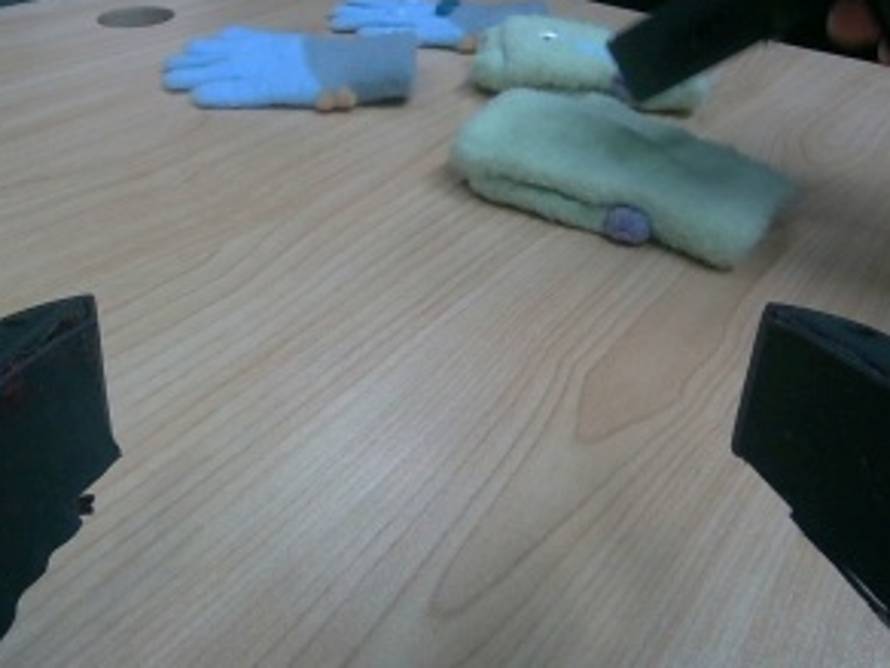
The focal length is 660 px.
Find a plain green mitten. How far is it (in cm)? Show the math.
Position in the image: (559, 157)
Edge pixels: (467, 122), (770, 218)
Size in pixels = √((770 − 467)² + (218 − 122)²) = 318 px
True size ≈ 10.8 cm
Depth = focal length × true size ÷ size in pixels = 660 × 10.8 ÷ 318 = 22.4 cm
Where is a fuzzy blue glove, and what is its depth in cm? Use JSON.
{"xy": [245, 68], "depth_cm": 33.8}
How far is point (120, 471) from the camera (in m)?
0.15
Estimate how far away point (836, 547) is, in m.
0.07
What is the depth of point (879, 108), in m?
0.33
